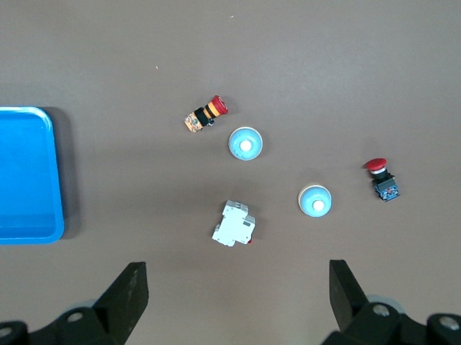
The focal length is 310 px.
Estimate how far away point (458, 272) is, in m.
0.641
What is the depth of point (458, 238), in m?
0.629
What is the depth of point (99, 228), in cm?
62.3
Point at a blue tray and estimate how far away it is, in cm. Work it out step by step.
Location: (30, 206)
Edges: (32, 107), (32, 243)
Size in pixels = 243 − 107 = 136 px
Actual size ≈ 26.1 cm
Depth = focal length × actual size ÷ size in pixels = 310 × 26.1 ÷ 136 = 59.5 cm
